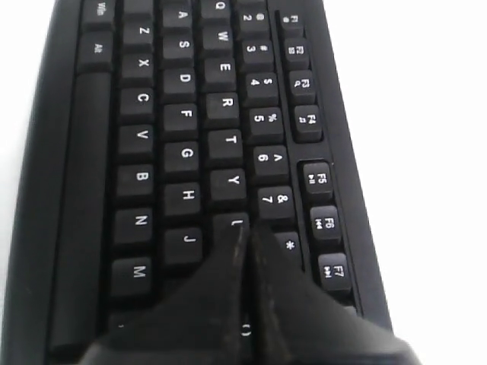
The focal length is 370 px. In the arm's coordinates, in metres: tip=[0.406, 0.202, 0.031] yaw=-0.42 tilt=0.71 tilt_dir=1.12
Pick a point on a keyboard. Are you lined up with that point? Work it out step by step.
Keyboard: at (188, 121)
Going straight down, the gripper lands at: (243, 277)
Offset right in the image ≈ -0.025 m
Offset up in the image ≈ 0.066 m
Image right, in the arm's axes = (cos(yaw), sin(yaw)) = (cos(-0.42), sin(-0.42)) = (0.913, -0.408)
Image up, in the arm's axes = (-sin(yaw), cos(yaw)) = (0.408, 0.913)
Move = offset right · image right + offset up · image up = -0.025 · (0.913, -0.408) + 0.066 · (0.408, 0.913) = (0.004, 0.070) m
Target = tip + move = (0.406, 0.202) + (0.004, 0.070) = (0.410, 0.272) m
Distance to move = √(0.004² + 0.070²) = 0.070 m
Lined up (within 0.02 m)? 0.070 ≥ 0.02, so no
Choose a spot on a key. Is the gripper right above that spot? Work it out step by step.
Key: at (95, 52)
Going straight down, the gripper lands at: (243, 277)
Offset right in the image ≈ -0.071 m
Offset up in the image ≈ 0.101 m
Image right, in the arm's axes = (cos(yaw), sin(yaw)) = (cos(-0.42), sin(-0.42)) = (0.913, -0.408)
Image up, in the arm's axes = (-sin(yaw), cos(yaw)) = (0.408, 0.913)
Move = offset right · image right + offset up · image up = -0.071 · (0.913, -0.408) + 0.101 · (0.408, 0.913) = (-0.024, 0.121) m
Target = tip + move = (0.406, 0.202) + (-0.024, 0.121) = (0.382, 0.323) m
Distance to move = √((-0.024)² + 0.121²) = 0.123 m
Lined up (within 0.02 m)? 0.123 ≥ 0.02, so no
